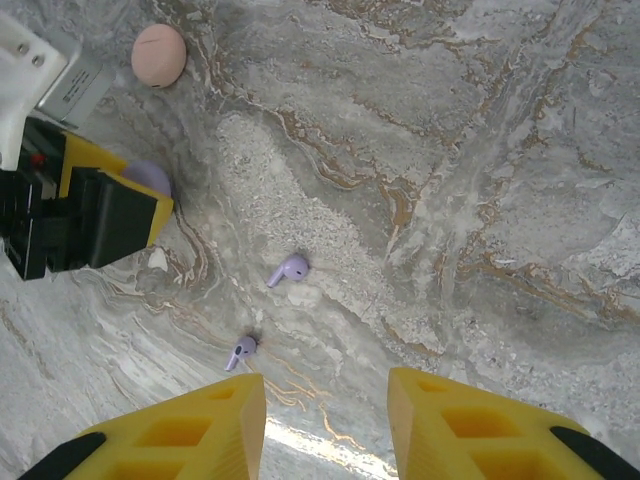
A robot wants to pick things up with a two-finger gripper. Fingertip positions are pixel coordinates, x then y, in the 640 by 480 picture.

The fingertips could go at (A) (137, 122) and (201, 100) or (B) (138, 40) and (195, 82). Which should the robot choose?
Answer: B

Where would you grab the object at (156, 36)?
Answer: [[146, 98], [187, 22]]

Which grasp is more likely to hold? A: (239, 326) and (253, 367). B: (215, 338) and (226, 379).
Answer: A

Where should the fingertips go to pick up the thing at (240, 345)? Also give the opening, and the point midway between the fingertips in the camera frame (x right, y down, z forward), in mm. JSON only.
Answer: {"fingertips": [[236, 322], [253, 373]], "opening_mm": 37, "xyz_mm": [-54, 75, 271]}

